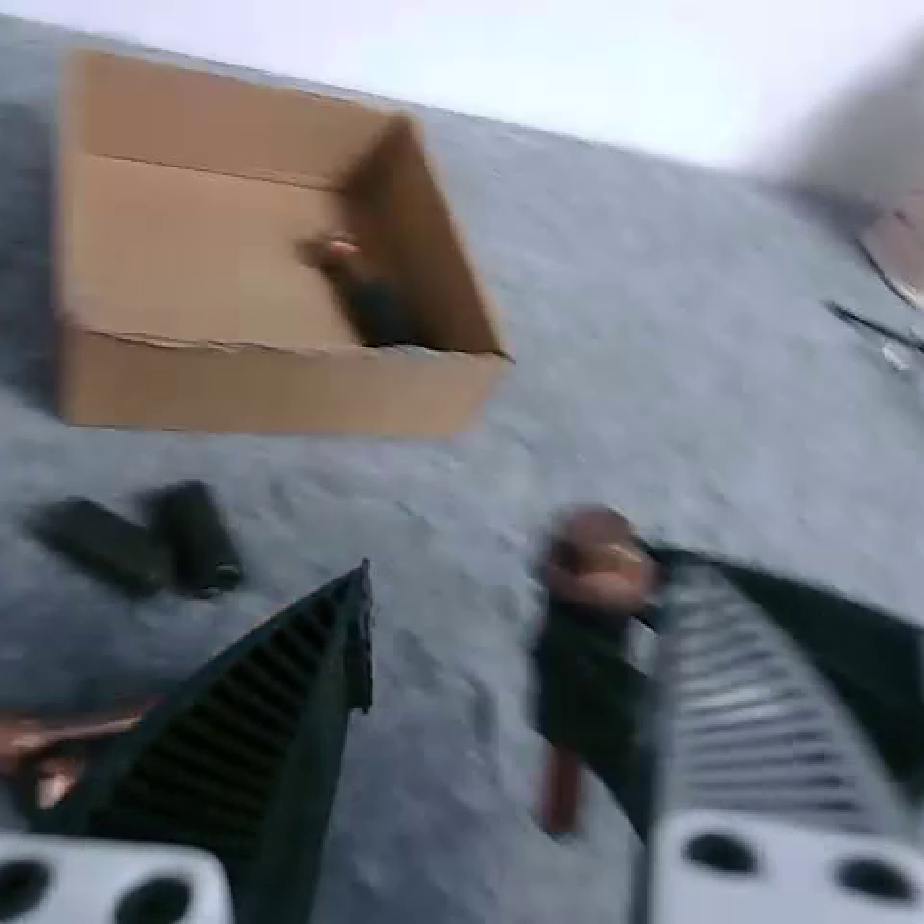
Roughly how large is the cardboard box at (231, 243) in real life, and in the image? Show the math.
True size ≈ 15.2 cm
Edges: (58, 238), (464, 251)
Size in the image = √((464 - 58)² + (251 - 238)²) = 406 px
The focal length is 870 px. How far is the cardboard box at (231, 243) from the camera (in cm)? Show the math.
Depth = focal length · true size / size in the image = 870 · 15.2 / 406 = 32.6 cm
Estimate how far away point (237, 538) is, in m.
0.285
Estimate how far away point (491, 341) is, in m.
0.323
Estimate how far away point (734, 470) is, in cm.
39.6
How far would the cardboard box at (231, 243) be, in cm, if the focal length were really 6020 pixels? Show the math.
Depth = focal length · true size / size in the image = 6020 · 15.2 / 406 = 225.4 cm
